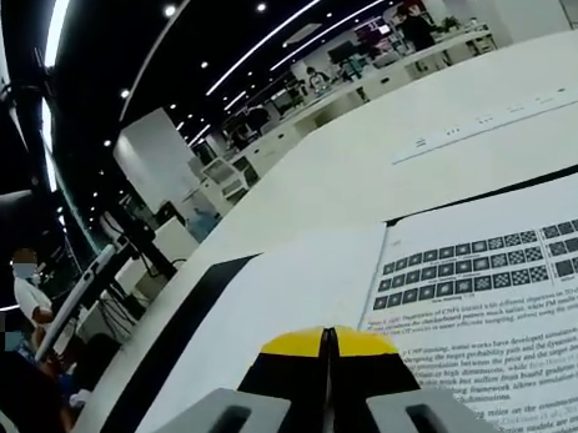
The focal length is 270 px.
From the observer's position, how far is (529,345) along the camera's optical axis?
0.055 meters

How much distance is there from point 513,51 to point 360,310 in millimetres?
751

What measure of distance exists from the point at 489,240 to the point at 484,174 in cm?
8.6

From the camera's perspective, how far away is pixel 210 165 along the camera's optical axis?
10.603 feet

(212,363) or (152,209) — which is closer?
(212,363)

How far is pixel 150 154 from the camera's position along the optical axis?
4130 millimetres

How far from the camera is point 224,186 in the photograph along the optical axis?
3.306 m

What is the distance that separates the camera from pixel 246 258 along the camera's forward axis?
1.061ft

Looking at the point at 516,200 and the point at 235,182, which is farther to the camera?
the point at 235,182

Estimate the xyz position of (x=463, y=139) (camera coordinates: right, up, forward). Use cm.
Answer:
(17.9, 8.2, 22.2)

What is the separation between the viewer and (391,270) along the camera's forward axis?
14.2 cm

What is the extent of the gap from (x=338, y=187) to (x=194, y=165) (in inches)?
151.85

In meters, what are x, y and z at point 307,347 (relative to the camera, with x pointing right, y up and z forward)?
(0.006, -0.048, 0.088)

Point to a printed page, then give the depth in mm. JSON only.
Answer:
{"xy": [513, 323], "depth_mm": 67}

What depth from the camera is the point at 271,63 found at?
5375 millimetres

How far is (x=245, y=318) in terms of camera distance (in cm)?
20.7

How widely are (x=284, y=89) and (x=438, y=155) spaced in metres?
5.829

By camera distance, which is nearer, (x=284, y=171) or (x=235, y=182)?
(x=284, y=171)
